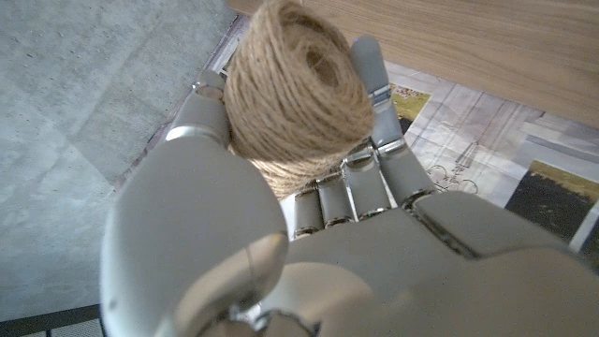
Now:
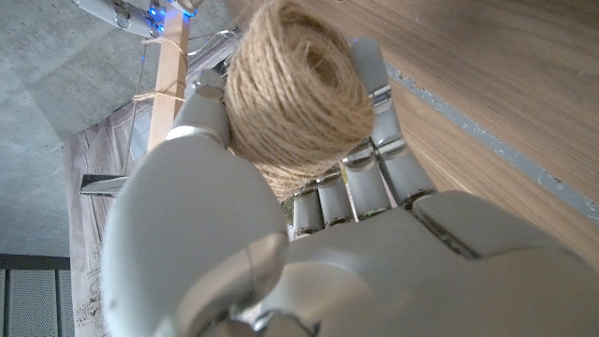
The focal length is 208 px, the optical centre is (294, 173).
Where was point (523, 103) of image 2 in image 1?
out of view
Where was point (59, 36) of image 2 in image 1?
[84, 81]
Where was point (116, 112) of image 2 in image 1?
[150, 141]
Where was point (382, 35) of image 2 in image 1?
out of view
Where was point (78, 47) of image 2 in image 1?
[102, 87]
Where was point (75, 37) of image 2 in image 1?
[97, 78]
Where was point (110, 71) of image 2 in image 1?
[135, 102]
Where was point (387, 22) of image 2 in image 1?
out of view
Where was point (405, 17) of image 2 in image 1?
out of view
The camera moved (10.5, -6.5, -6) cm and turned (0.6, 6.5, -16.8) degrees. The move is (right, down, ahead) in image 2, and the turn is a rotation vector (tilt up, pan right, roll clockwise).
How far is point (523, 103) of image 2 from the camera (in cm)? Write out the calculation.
Same point in image 1: out of view, so can't triangulate
Estimated depth ≈ 19.8 cm
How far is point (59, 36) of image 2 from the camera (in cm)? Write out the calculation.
Same point in image 1: (84, 81)
Lens distortion: small, but non-square pixels can throw off triangulation
Estimated depth ≈ 68.0 cm
